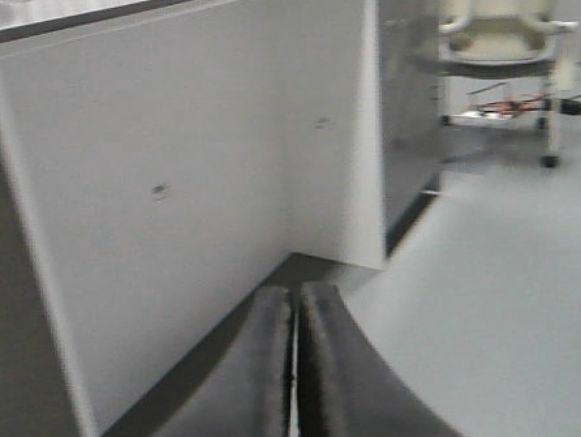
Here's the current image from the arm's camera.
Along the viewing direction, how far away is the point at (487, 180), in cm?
I'd say 252.2cm.

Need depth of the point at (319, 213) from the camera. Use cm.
Around 190.2cm.

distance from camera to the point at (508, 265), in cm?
The camera is 193.2cm from the point at (508, 265).

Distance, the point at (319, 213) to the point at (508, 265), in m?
Roughly 0.583m.

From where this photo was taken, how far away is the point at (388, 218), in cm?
Close to 197.1cm.

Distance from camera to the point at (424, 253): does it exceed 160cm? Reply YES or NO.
YES.

